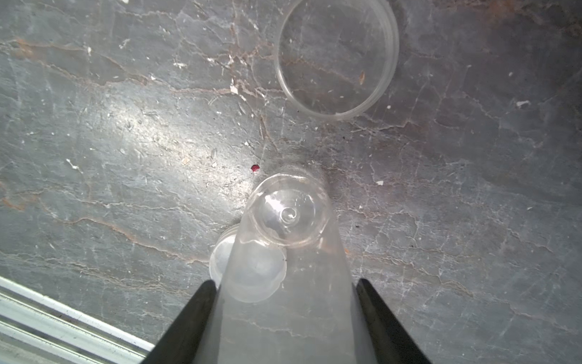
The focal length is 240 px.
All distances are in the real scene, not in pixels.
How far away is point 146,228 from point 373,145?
167mm

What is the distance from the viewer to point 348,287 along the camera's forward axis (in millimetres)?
78

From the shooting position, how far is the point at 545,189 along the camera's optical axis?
0.550 feet

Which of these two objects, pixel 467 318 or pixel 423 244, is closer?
pixel 423 244

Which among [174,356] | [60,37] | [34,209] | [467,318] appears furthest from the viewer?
[467,318]

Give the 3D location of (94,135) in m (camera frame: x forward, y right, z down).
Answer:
(0.149, -0.125, -0.028)

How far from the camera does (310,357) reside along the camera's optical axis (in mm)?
64

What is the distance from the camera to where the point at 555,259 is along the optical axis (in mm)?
190

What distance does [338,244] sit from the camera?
177mm

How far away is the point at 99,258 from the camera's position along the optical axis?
0.604 ft

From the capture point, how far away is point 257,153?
0.155m

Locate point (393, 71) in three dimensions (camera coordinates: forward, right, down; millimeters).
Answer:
(137, 60, -61)

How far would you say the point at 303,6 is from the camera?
123mm

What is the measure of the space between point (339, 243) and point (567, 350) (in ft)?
0.787

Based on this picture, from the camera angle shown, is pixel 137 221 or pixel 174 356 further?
pixel 137 221

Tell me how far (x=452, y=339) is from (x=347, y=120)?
0.687ft

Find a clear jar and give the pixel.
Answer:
[289,214]

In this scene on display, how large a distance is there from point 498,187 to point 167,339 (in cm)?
20.5
